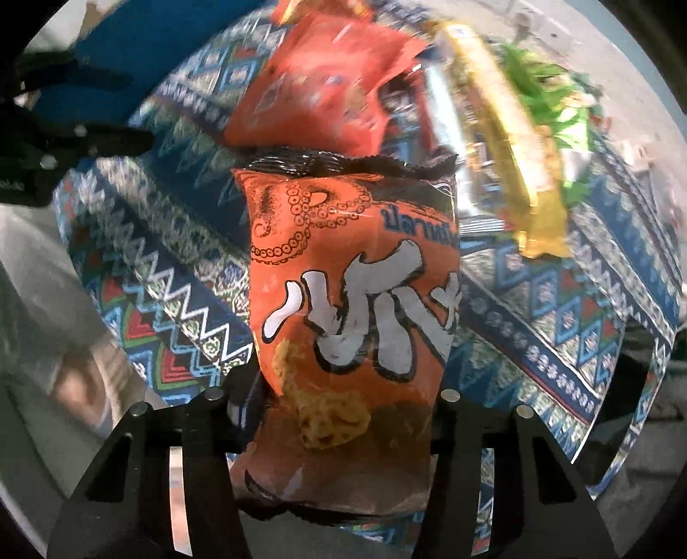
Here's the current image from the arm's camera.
Q: How far off is the spot at (369, 406) from whoever took this picture?
A) 3.0 cm
B) 7.1 cm
C) 1.9 cm
D) 4.6 cm
A: B)
Q: Depth-wise, the spot at (283, 175) or the spot at (275, 409): which comes first?
A) the spot at (275, 409)
B) the spot at (283, 175)
A: A)
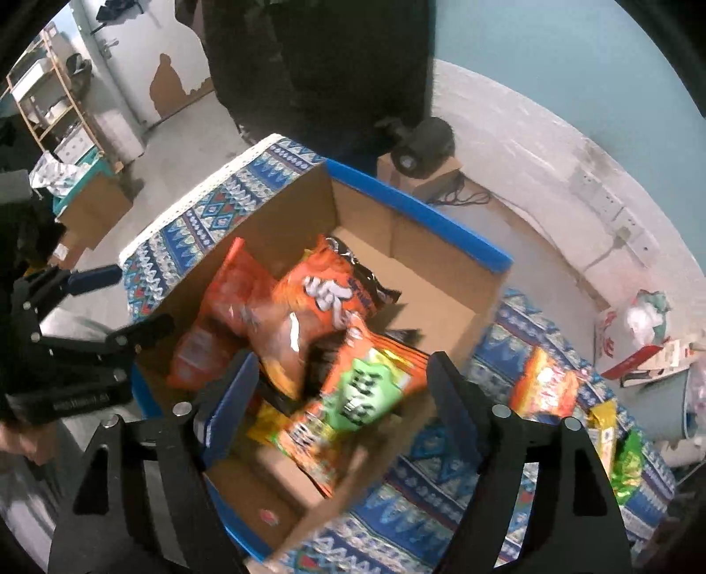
Q: How far off is the spot at (563, 207) from whoever took this picture?
A) 36.8 cm
B) 23.4 cm
C) 57.8 cm
D) 90.8 cm
A: C)
Q: Depth-wise, the spot at (448, 266) or the spot at (348, 58): which comes first?
A) the spot at (448, 266)
B) the spot at (348, 58)
A: A)
